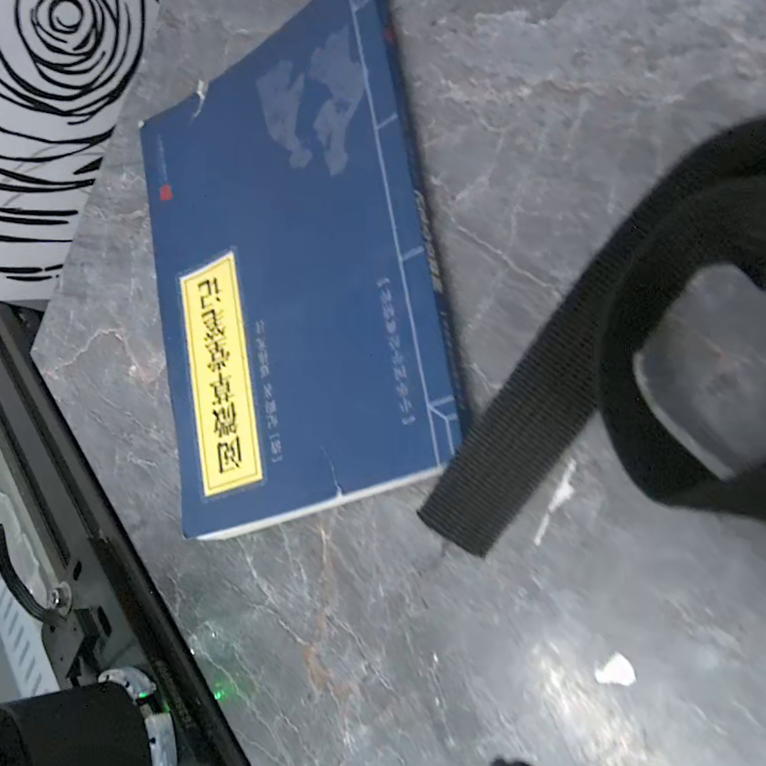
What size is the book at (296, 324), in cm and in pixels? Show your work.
Physical size ≈ 18.5 cm
Opposite edges: (247, 55), (330, 505)
Size in the image = √((330 − 247)² + (505 − 55)²) = 458 px
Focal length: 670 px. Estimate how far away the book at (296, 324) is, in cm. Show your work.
Distance = focal length × physical size ÷ size in the image = 670 × 18.5 ÷ 458 = 27.1 cm
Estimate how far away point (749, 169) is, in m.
0.156
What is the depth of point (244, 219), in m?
0.282
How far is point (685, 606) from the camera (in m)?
0.170
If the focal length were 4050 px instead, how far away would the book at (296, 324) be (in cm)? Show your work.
Distance = focal length × physical size ÷ size in the image = 4050 × 18.5 ÷ 458 = 163.6 cm
